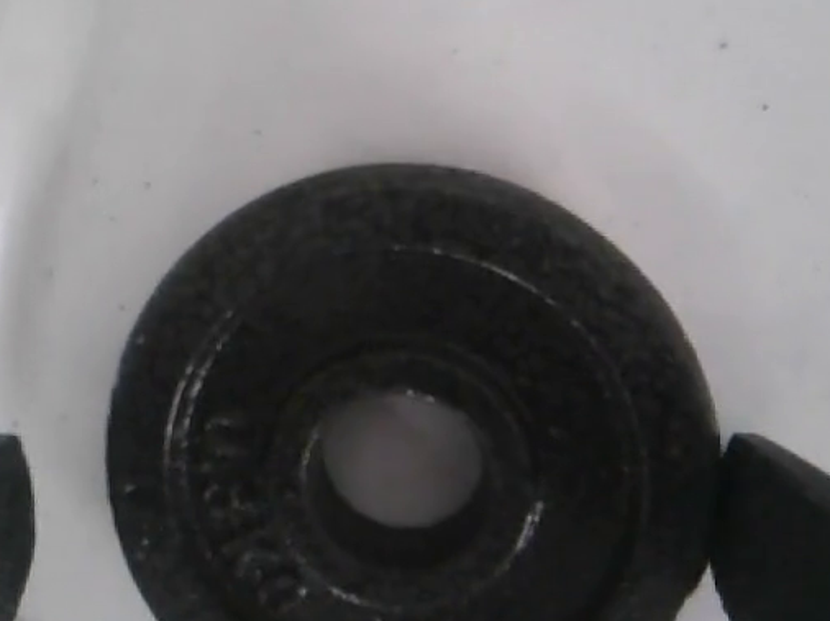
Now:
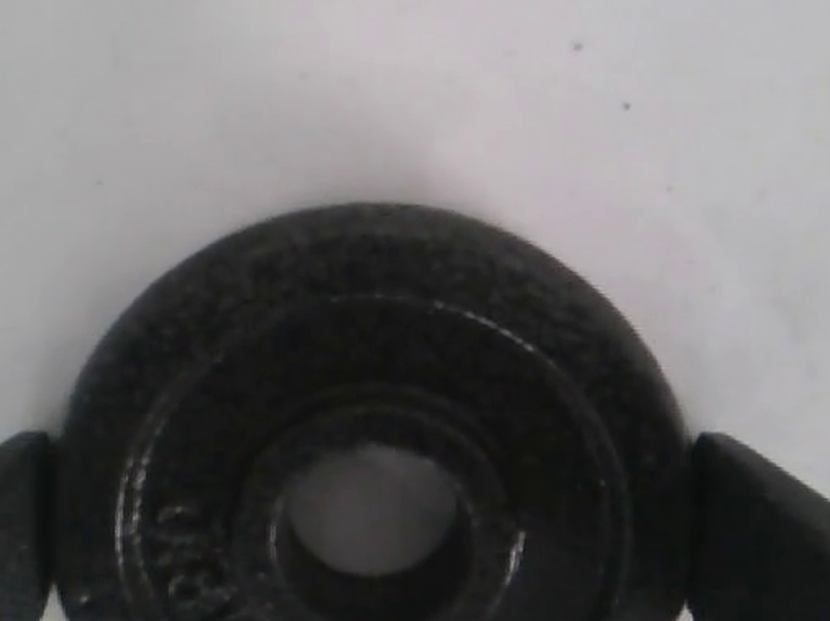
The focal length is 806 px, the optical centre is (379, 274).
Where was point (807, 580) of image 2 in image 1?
on the gripper
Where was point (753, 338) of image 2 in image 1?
out of view
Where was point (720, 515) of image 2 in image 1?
on the gripper
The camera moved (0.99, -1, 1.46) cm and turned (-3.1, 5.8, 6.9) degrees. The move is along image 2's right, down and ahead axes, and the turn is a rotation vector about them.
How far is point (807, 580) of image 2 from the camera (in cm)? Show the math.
Same point in image 1: it moves with the camera, so can't triangulate
Depth by eye ≈ 8.7 cm
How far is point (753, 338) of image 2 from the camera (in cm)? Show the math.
Same point in image 1: out of view, so can't triangulate
Depth by eye ≈ 11.7 cm
